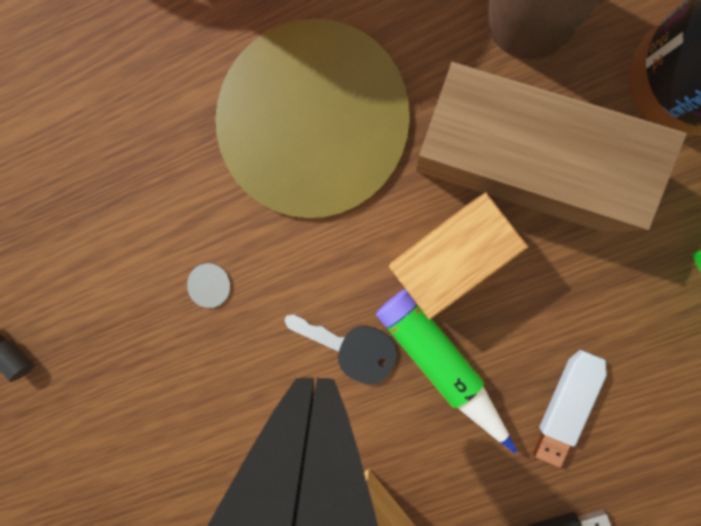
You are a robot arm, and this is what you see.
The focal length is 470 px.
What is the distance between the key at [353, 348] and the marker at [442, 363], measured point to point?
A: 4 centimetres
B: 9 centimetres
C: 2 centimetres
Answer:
A
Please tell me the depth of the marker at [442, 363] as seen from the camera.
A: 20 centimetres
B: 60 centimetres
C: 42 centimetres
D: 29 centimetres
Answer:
A
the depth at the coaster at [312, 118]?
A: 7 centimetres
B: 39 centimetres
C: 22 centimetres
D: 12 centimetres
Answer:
C
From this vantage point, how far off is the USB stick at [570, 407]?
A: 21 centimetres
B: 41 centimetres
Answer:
A
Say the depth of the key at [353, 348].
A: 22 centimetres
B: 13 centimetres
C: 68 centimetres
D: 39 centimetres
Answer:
A
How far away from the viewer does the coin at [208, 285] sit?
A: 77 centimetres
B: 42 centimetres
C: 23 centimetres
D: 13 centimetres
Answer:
C
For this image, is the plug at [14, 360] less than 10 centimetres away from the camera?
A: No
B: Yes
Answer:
A
